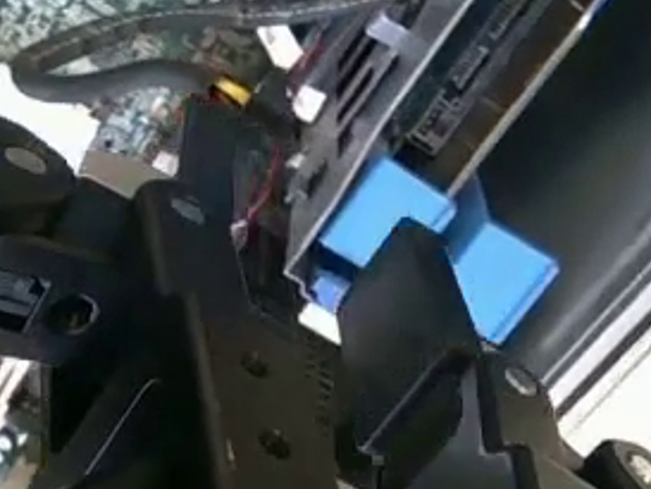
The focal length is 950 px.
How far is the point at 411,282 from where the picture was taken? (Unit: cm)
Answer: around 15 cm
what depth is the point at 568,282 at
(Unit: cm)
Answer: around 25 cm
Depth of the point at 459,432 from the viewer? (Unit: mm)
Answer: around 117 mm
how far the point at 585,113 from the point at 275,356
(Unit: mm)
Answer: around 226 mm
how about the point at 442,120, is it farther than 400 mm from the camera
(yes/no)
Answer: no
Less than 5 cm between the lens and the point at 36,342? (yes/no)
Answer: no
